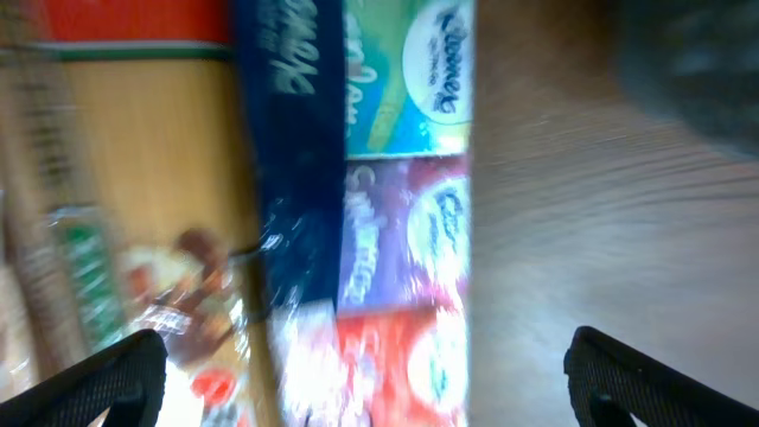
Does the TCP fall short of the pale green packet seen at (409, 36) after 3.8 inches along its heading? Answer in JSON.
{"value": false}

